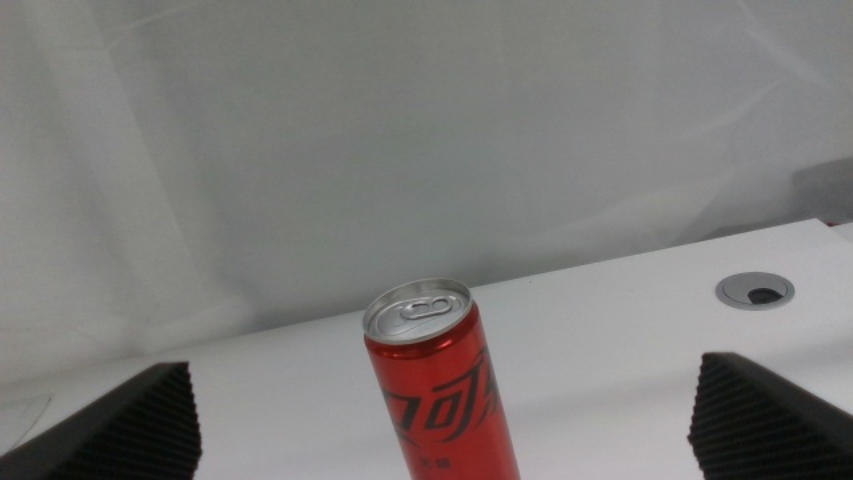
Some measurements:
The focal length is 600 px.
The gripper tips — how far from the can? 14.4 cm
